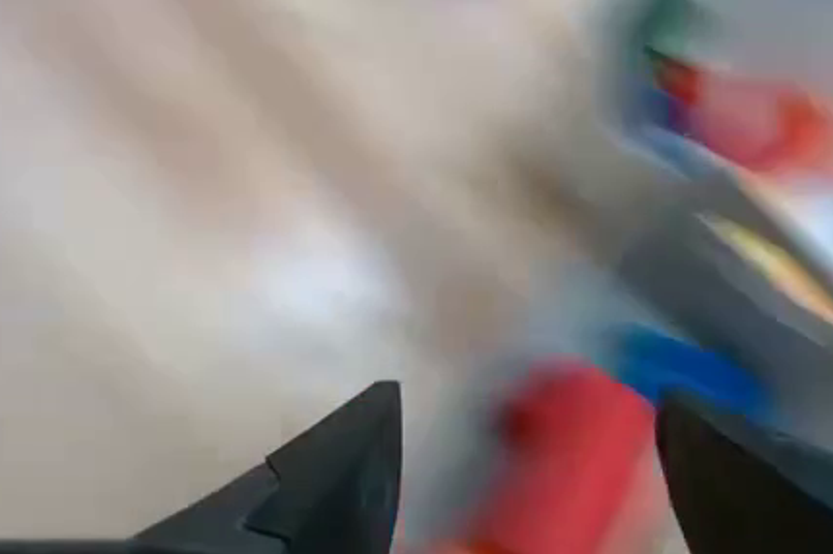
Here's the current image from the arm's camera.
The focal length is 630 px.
wrist cam: the red block at pixel 564,461 above or below the jaws' center line, how far
down by 5.4 centimeters
Along the gripper's pointing direction, would the red block at pixel 564,461 lie beyond a 10 centimeters advance?
no
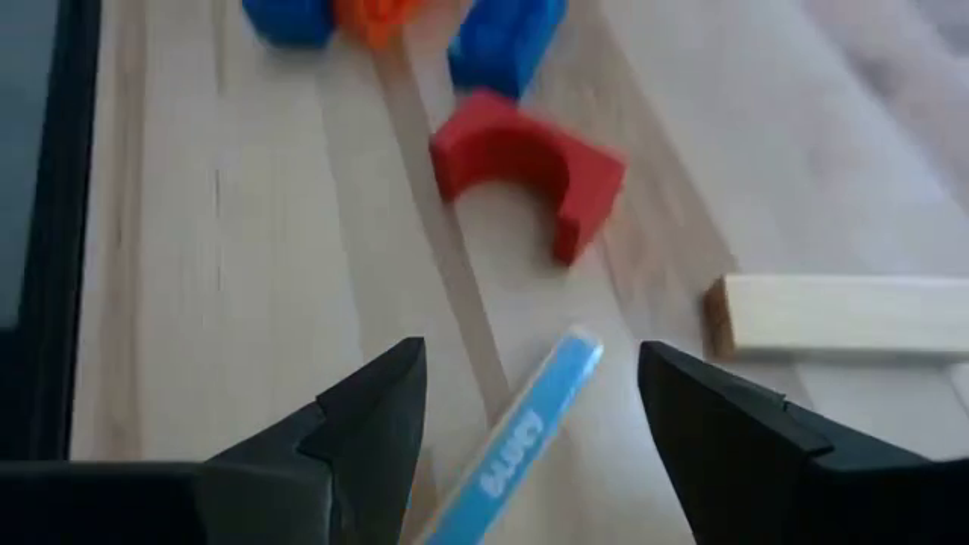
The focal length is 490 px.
wrist cam: the slim light-blue bar at pixel 518,432 above or below the jaws' center line, how far
down by 2.5 centimeters
Along the gripper's pointing direction, would the tan wooden bar at pixel 836,317 lie beyond a 2 centimeters advance?
yes
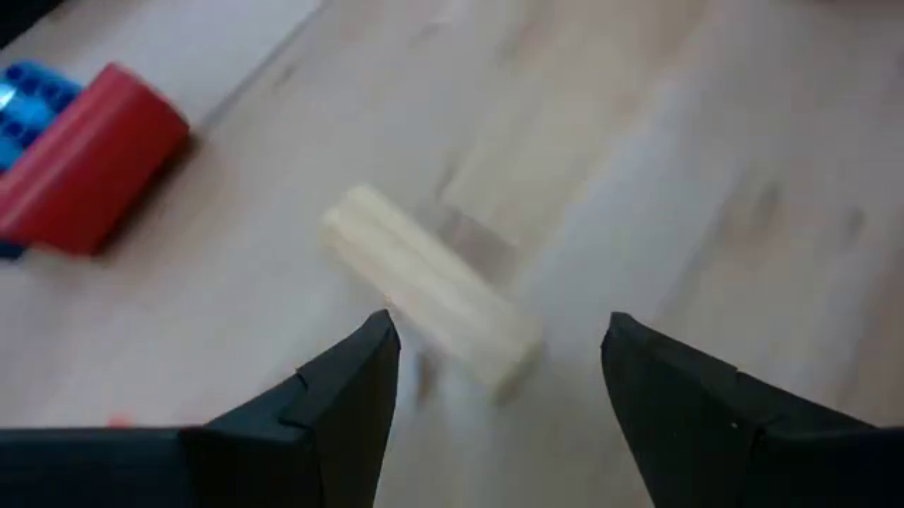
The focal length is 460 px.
wrist cam: the red block at pixel 89,158 above or below the jaws' center line, how far
up by 3.7 centimeters
Along the gripper's pointing direction, would the red block at pixel 89,158 lie beyond a 9 centimeters advance?
no
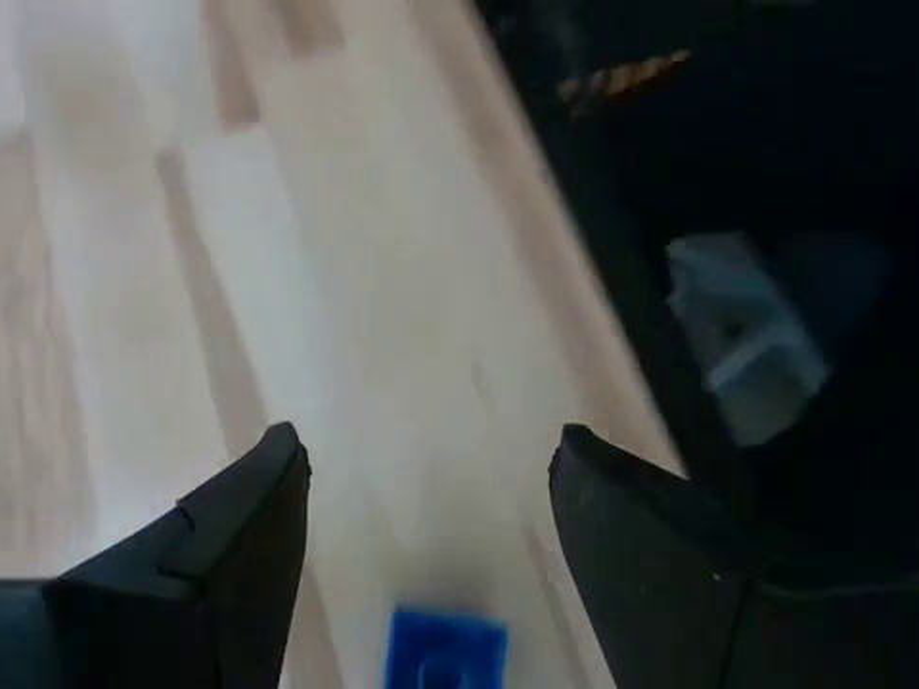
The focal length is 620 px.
wrist cam: the lone blue block above or below the jaws' center line, how far
down by 8.5 centimeters
Along the gripper's pointing direction, would the lone blue block lie beyond a 9 centimeters advance?
no
